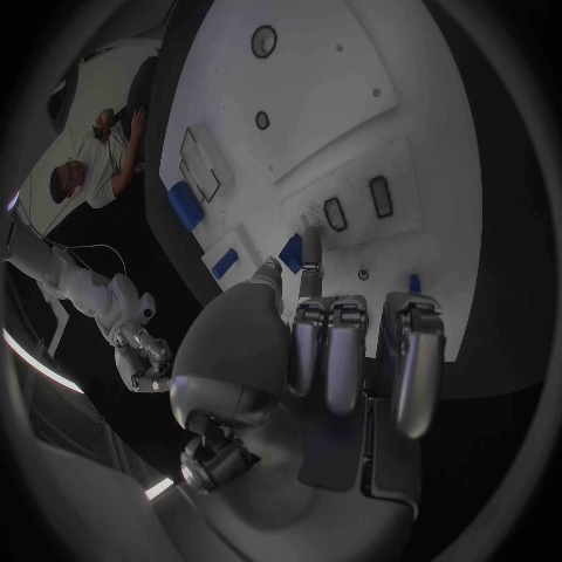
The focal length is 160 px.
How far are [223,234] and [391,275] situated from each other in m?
0.234

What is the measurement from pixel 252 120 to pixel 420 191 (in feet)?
0.447

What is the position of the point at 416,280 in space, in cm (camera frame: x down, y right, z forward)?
(-0.1, 11.3, 11.0)

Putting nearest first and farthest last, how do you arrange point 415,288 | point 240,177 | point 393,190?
1. point 393,190
2. point 415,288
3. point 240,177

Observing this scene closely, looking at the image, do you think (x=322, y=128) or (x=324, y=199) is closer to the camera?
(x=322, y=128)

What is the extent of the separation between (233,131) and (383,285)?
0.192m

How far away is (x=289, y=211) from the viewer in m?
0.144

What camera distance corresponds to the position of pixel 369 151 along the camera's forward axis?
0.271 ft

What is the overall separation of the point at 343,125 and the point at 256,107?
0.070 m

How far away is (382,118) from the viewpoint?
0.230 feet

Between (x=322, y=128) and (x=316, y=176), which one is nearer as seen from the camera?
(x=322, y=128)

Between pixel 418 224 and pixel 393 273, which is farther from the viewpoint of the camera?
pixel 393 273

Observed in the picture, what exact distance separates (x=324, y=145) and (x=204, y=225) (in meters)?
0.236

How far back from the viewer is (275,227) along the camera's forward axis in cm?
17.7

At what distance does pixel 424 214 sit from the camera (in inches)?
3.39

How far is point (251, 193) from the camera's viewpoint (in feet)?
0.546

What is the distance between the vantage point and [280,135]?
4.11 inches

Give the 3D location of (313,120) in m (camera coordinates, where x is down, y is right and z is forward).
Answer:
(-0.088, 0.020, 0.087)

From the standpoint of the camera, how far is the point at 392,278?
0.130 m

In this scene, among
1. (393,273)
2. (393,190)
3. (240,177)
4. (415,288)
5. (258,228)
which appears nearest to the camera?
(393,190)

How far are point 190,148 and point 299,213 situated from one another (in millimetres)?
141

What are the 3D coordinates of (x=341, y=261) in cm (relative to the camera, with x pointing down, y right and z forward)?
(-1.6, 5.7, 15.5)

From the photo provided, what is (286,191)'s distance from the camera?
143 millimetres
